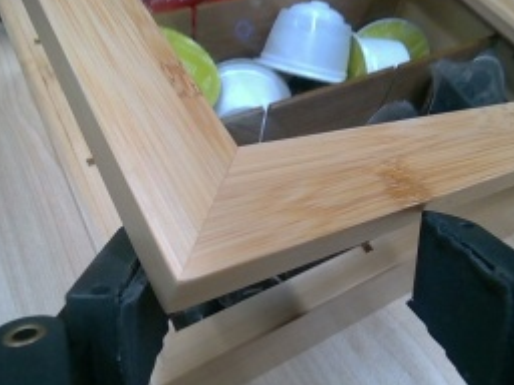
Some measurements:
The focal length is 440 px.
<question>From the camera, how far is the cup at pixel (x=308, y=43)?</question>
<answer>Approximately 210 mm.</answer>
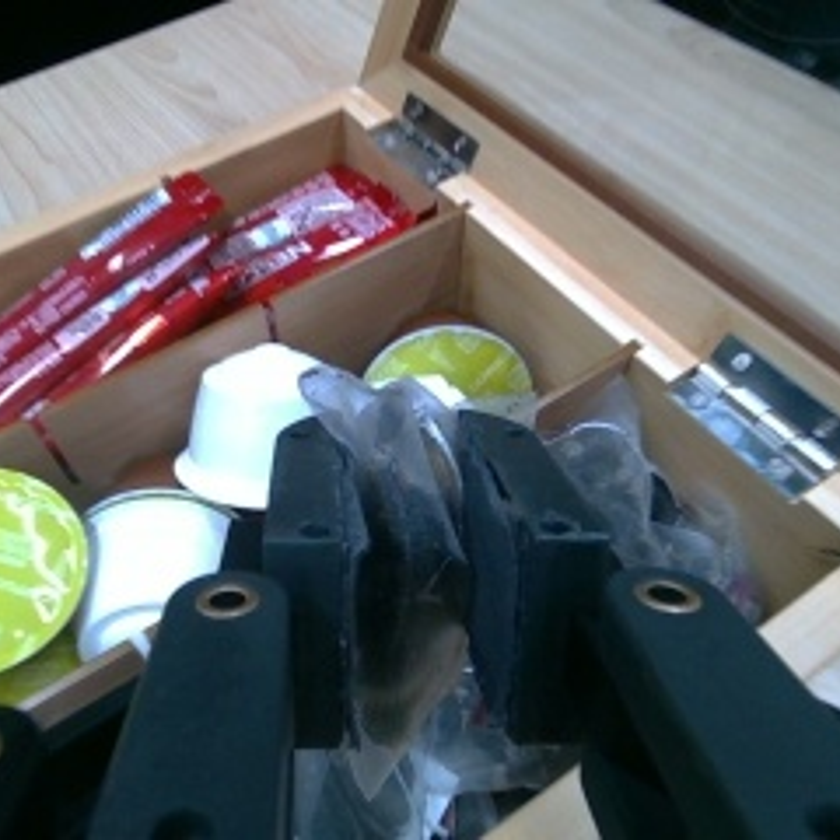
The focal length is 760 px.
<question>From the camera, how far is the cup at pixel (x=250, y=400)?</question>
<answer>Approximately 194 mm.</answer>
